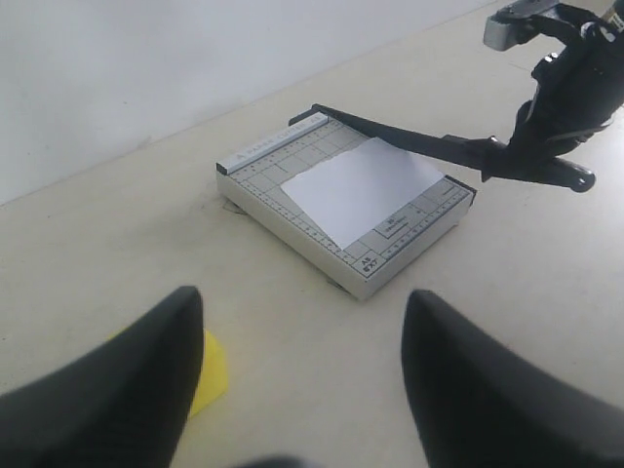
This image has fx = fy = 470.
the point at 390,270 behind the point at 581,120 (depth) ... 7 cm
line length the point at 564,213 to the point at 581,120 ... 19 cm
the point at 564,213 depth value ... 53 cm
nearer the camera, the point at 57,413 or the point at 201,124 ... the point at 57,413
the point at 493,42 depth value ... 39 cm
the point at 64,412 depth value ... 6 cm
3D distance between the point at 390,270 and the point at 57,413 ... 40 cm
